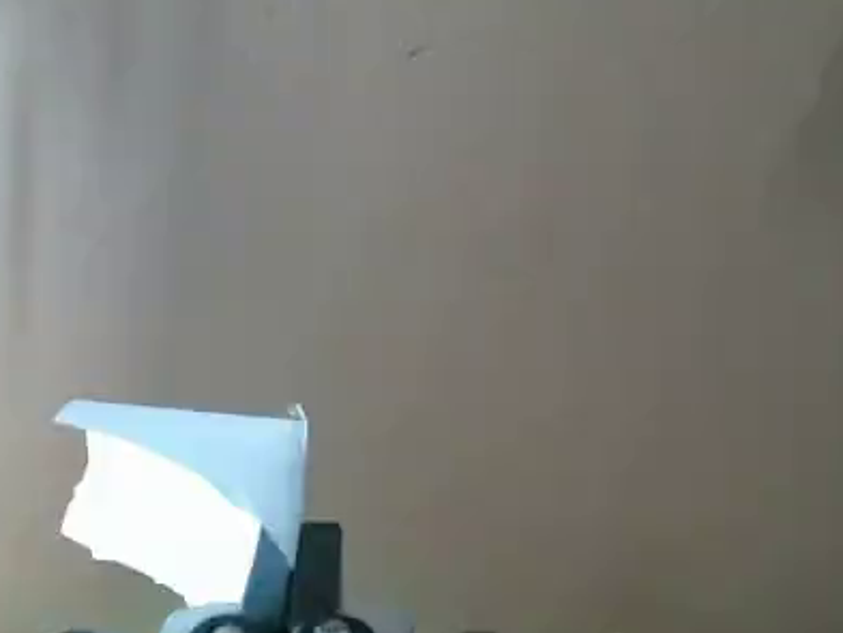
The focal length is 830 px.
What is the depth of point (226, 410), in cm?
50.1
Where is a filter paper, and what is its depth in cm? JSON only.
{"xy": [187, 492], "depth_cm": 18.0}
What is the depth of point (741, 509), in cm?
49.4
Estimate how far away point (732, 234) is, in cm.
42.1
